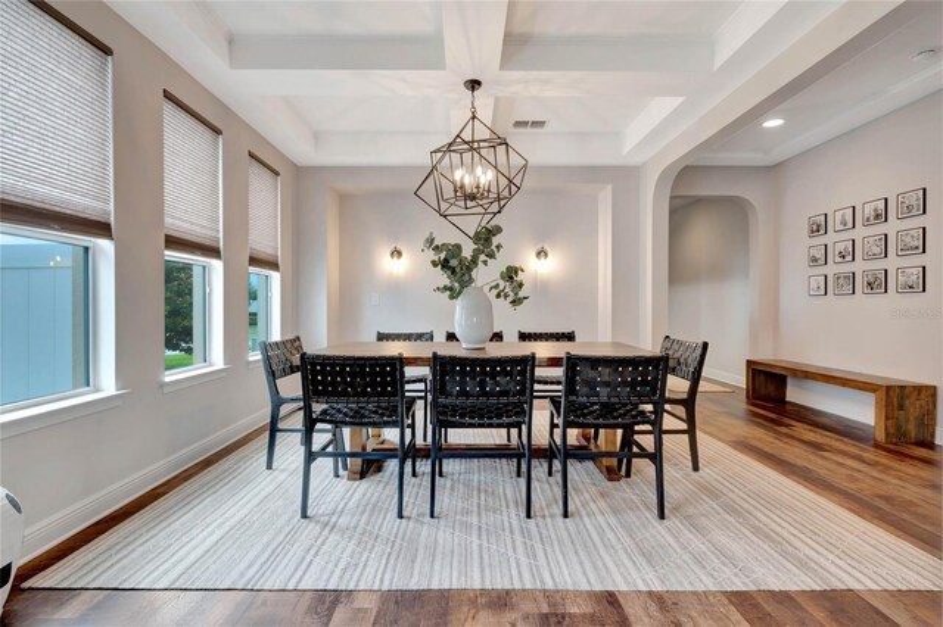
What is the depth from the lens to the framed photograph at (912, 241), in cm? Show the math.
Edge pixels: (895, 241), (925, 241)
True size parallel to the image plane ≈ 25.2 cm
Size in pixels = 925 − 895 = 30 px
Focal length ≈ 420 px
Distance = focal length × true size / size in pixels = 420 × 25.2 / 30 = 352.8 cm
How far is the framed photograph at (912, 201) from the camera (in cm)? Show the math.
Edge pixels: (911, 189), (911, 217)
True size parallel to the image plane ≈ 23.5 cm
Size in pixels = 217 − 189 = 28 px
Distance = focal length × true size / size in pixels = 420 × 23.5 / 28 = 352.5 cm
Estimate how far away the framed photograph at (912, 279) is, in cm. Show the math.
Edge pixels: (895, 279), (925, 279)
True size parallel to the image plane ≈ 25.4 cm
Size in pixels = 925 − 895 = 30 px
Distance = focal length × true size / size in pixels = 420 × 25.4 / 30 = 355.6 cm
